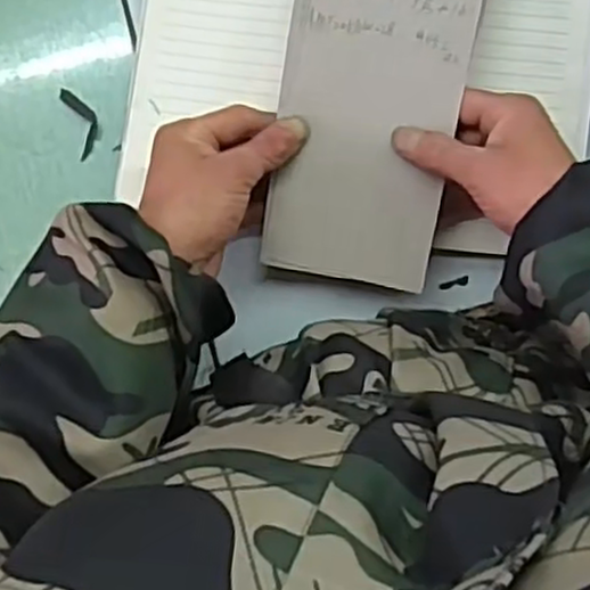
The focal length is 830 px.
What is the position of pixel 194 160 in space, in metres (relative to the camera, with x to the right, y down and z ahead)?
(-0.053, -0.071, 0.431)

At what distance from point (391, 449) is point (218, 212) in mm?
189

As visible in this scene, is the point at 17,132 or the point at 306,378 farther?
the point at 17,132

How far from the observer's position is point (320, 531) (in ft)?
0.83

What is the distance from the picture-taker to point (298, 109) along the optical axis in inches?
18.38

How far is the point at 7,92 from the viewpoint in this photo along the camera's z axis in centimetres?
52.2

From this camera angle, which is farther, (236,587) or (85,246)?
(85,246)

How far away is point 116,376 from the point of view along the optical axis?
0.39 meters

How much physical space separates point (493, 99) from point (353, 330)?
0.478ft

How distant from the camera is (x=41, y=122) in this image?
52.4 cm

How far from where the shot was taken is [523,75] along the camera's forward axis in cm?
48.7

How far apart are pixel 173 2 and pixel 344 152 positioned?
147mm

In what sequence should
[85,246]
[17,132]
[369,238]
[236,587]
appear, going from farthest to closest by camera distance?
[17,132], [369,238], [85,246], [236,587]

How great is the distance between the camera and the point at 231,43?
505mm

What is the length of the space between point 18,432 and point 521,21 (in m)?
0.35

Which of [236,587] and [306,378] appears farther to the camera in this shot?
[306,378]

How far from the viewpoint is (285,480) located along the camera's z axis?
0.856ft

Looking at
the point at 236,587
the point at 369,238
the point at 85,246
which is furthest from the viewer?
the point at 369,238

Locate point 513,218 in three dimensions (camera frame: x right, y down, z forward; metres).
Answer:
(0.108, -0.039, 0.406)

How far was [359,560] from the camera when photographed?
0.25 metres

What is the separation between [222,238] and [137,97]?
5.19 inches

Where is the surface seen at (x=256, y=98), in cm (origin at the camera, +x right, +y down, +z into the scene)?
(-2.4, -12.3, 50.8)

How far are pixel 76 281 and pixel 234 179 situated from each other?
0.10 metres
